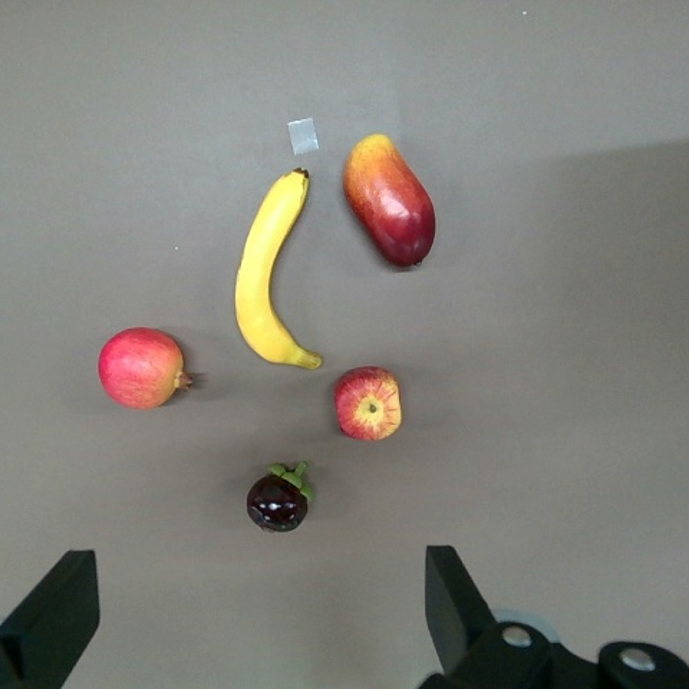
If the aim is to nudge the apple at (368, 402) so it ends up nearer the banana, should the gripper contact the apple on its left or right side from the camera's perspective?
right
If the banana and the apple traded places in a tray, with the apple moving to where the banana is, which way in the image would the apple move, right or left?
left
